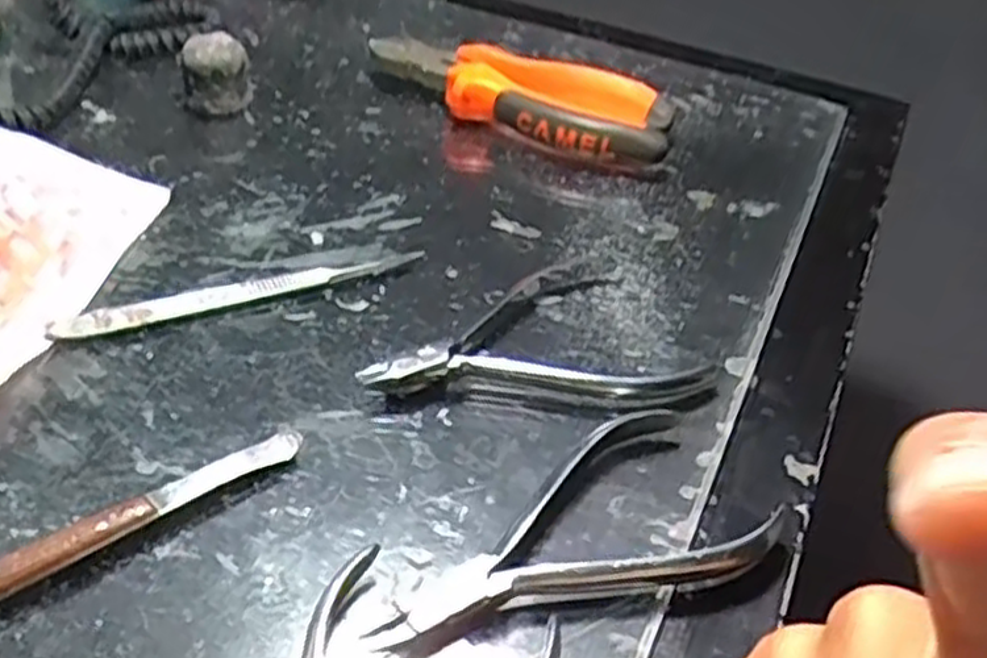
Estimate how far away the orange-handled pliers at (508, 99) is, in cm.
45.5
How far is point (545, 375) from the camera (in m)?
0.335
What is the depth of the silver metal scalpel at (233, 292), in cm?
34.4
